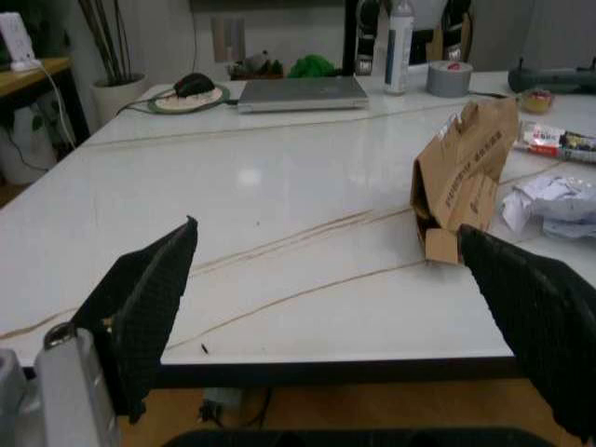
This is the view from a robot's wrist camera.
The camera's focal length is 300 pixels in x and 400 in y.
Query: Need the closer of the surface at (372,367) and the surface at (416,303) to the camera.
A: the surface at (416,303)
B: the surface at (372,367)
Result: B
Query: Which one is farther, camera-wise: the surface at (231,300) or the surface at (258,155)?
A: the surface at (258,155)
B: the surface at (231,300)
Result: A
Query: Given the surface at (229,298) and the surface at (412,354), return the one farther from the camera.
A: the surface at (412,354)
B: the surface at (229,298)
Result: B
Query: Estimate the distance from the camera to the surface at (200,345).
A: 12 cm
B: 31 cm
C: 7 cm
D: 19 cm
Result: B
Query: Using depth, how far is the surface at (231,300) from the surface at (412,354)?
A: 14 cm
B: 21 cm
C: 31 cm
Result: B
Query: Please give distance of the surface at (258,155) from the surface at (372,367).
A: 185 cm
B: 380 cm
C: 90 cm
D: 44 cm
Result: D
